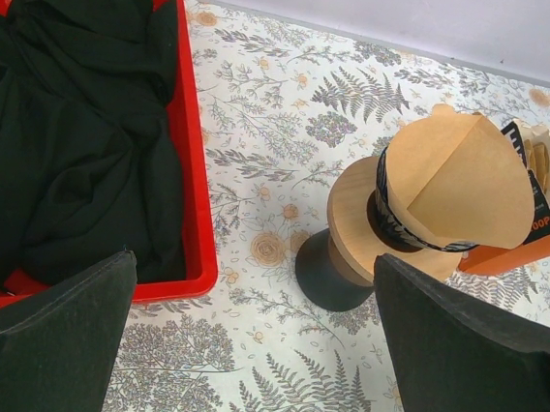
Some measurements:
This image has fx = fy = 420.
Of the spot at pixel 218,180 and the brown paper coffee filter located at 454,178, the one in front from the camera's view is the brown paper coffee filter located at 454,178.
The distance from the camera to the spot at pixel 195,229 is 368 millimeters.
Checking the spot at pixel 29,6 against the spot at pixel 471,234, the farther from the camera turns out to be the spot at pixel 29,6.
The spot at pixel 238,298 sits 424 millimeters from the camera.
